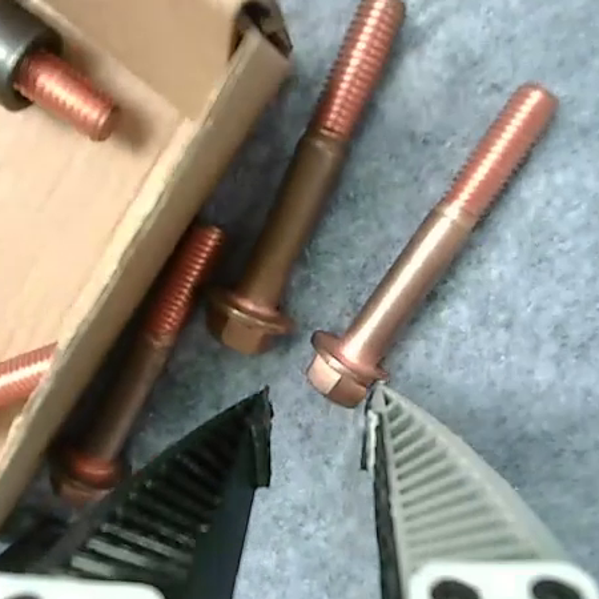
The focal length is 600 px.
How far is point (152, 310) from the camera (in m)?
0.135
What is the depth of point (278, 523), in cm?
15.9
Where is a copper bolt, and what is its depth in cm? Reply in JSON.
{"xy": [435, 240], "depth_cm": 12.3}
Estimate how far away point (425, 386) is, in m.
0.144
